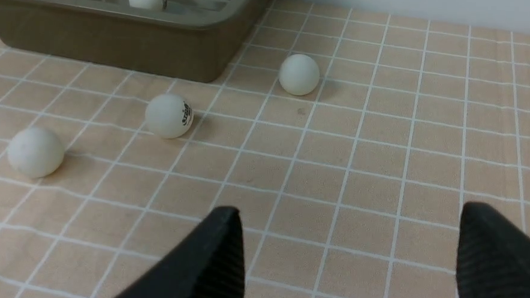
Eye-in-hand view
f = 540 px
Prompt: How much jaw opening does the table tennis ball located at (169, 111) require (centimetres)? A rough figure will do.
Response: 4 centimetres

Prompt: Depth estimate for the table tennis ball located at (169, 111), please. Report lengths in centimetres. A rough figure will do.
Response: The table tennis ball located at (169, 111) sits about 46 centimetres away.

